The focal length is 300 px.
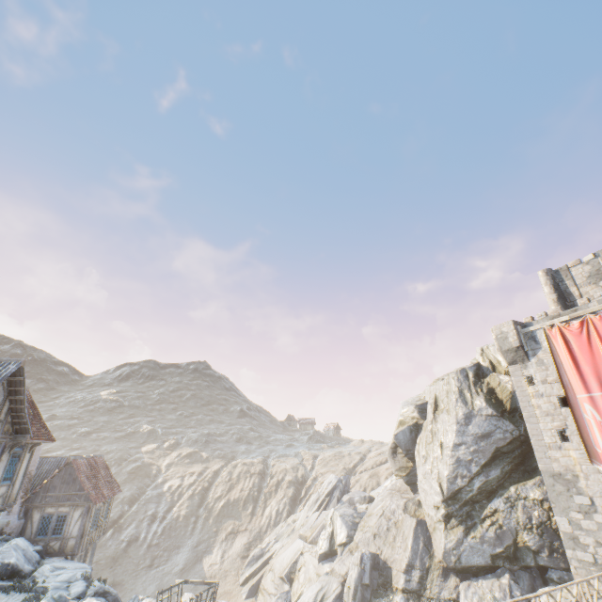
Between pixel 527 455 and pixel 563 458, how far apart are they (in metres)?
4.12

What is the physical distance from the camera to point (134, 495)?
5038 cm

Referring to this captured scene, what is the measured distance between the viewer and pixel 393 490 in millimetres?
33250

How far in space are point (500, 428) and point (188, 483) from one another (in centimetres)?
5401

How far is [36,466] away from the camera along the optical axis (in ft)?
72.9

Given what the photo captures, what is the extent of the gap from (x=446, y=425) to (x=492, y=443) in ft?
12.5

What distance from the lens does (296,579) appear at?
31078mm

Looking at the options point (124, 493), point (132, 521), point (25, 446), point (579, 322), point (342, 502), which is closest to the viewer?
point (25, 446)

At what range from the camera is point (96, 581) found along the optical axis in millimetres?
16078

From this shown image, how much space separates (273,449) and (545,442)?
70515mm

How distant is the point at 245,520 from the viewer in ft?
152

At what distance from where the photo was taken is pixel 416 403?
1331 inches

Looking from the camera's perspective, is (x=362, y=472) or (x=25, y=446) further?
(x=362, y=472)

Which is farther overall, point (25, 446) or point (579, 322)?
point (579, 322)

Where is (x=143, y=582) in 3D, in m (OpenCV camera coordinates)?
(-18.52, 33.11, 35.38)

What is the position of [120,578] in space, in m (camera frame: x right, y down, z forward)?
(-21.32, 32.90, 35.62)

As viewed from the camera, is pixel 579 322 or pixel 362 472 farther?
pixel 362 472

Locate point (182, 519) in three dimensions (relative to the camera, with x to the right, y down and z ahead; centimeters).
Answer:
(-1784, 3306, 4550)

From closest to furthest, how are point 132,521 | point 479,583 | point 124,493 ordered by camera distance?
point 479,583 < point 132,521 < point 124,493

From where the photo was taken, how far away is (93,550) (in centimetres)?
2456

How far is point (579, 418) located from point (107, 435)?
8713 centimetres

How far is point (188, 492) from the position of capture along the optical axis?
5206 cm

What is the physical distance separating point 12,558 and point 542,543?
3132cm
